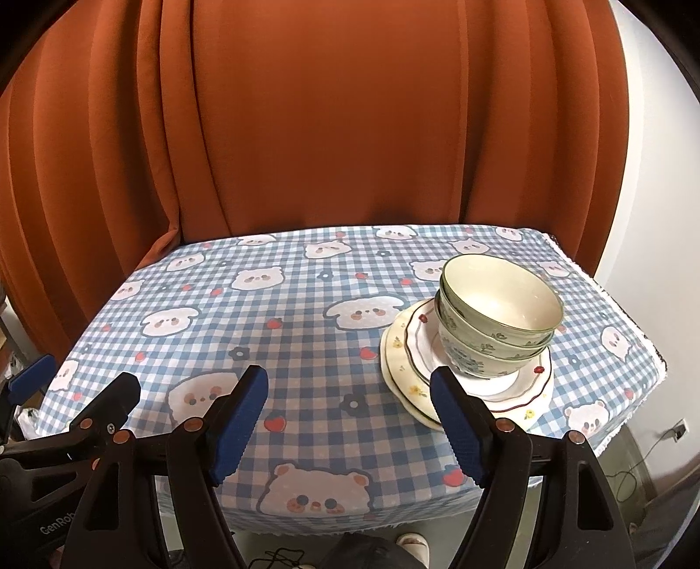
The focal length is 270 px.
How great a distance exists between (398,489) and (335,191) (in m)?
0.600

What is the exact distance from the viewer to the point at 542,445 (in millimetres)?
62

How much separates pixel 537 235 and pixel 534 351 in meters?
0.657

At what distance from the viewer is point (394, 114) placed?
1.606 ft

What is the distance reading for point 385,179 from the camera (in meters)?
0.595

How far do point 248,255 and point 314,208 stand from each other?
19.8 cm

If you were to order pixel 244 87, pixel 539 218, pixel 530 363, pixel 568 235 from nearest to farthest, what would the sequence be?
pixel 530 363
pixel 244 87
pixel 568 235
pixel 539 218

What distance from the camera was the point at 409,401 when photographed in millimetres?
233

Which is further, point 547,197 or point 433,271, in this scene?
point 547,197

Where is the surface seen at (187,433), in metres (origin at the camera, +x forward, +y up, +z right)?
(0.066, -0.042, -0.050)

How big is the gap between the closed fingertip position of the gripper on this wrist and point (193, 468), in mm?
87

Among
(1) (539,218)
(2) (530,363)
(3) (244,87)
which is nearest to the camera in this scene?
(2) (530,363)

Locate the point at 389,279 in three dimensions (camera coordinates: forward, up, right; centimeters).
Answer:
(47.3, 3.6, 7.4)

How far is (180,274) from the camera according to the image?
1.667ft

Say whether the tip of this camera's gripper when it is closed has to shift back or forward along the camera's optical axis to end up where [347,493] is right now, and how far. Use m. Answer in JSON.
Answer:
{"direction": "forward", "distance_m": 0.066}

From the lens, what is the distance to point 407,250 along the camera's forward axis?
571 mm

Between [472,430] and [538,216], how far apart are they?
0.882m

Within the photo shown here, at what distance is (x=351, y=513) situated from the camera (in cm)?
18.3

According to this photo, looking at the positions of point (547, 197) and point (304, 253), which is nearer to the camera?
point (304, 253)

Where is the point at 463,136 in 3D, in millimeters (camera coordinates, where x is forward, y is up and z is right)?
(514, 391, 276)

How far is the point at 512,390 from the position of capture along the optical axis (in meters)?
0.235

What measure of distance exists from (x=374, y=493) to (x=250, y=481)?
11.5 centimetres

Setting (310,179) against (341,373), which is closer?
(341,373)

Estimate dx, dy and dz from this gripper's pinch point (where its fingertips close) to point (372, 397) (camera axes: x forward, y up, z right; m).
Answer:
(0.153, -0.070, 0.026)

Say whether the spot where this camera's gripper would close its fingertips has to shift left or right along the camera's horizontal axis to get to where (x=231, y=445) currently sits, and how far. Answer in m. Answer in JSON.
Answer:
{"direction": "left", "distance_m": 0.039}

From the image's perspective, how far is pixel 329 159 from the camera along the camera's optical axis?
553mm

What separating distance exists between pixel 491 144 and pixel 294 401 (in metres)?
0.715
